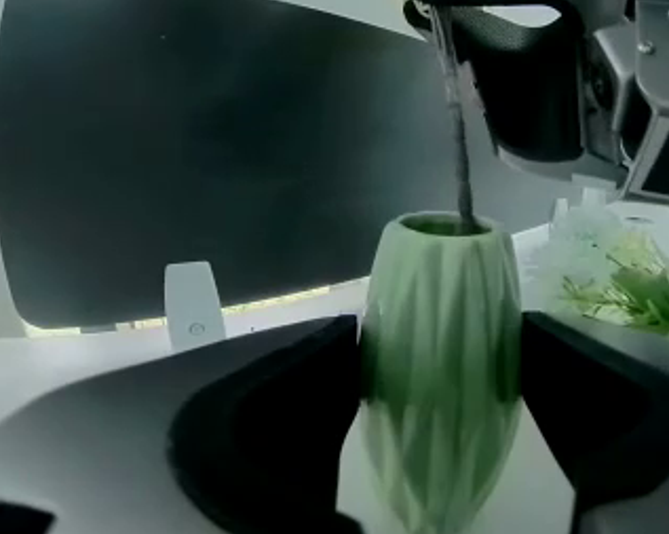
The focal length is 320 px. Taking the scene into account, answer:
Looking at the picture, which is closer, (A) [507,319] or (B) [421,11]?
(A) [507,319]

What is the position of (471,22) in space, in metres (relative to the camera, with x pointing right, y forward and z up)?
(0.061, 0.112, 0.116)

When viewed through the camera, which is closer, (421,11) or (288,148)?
(421,11)

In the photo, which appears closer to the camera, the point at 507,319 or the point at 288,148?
the point at 507,319

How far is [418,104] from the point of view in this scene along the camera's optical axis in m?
0.272

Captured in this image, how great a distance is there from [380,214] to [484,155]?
0.159m

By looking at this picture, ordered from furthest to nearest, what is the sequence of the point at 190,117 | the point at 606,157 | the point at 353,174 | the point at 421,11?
the point at 353,174
the point at 190,117
the point at 421,11
the point at 606,157

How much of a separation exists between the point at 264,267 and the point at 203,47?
16.9 centimetres

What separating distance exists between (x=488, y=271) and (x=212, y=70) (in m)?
0.219

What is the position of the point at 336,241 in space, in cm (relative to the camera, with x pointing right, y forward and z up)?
(0.2, 29.0, 2.2)

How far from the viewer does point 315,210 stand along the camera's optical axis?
0.271 meters

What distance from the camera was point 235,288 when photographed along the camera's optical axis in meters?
0.268

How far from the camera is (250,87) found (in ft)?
0.693

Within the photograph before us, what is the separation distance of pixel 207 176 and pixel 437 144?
0.715 feet

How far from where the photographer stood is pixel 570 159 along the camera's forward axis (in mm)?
105

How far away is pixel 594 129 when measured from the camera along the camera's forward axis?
0.092m

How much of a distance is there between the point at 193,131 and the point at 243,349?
0.184 metres

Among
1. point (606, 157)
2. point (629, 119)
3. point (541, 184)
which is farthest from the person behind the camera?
point (541, 184)

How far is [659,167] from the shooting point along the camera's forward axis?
6.3 centimetres

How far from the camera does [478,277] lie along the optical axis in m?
0.079

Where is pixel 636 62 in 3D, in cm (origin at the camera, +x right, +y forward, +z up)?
(8.5, 5.1, 5.5)

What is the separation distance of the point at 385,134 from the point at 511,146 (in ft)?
0.543

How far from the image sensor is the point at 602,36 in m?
0.059
